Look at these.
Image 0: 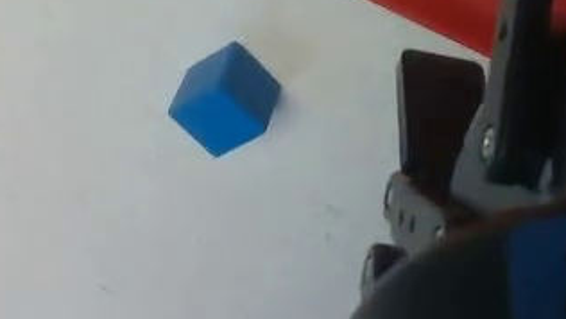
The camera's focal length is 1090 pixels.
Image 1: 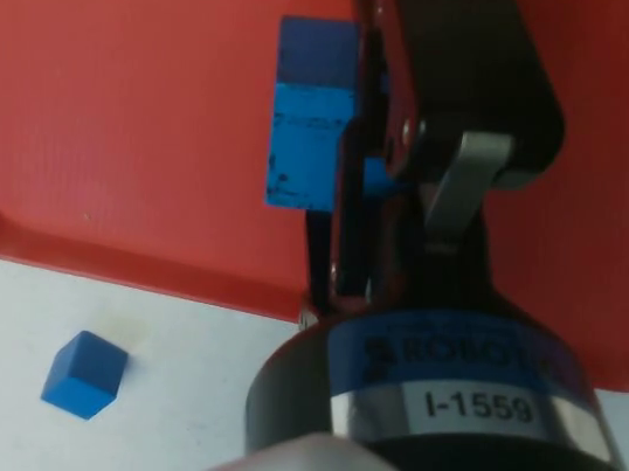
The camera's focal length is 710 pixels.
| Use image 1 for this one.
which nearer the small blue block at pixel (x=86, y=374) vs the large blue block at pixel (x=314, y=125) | the large blue block |
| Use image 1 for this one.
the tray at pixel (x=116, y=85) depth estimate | 27.8 cm |
